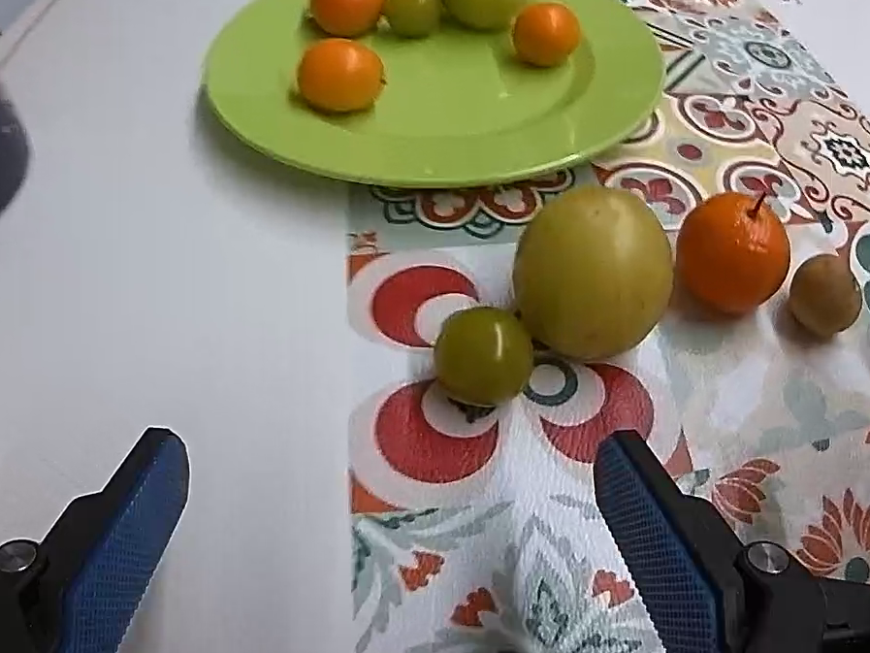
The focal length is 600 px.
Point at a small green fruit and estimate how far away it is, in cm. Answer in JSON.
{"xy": [483, 356], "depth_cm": 15.7}
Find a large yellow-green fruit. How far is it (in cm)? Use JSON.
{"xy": [593, 274], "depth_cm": 15.2}
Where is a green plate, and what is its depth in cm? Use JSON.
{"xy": [496, 143], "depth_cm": 22.5}
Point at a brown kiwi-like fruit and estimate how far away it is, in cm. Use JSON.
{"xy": [825, 295], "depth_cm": 16.1}
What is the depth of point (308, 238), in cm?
21.9
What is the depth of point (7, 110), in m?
0.24
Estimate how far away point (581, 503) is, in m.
0.15
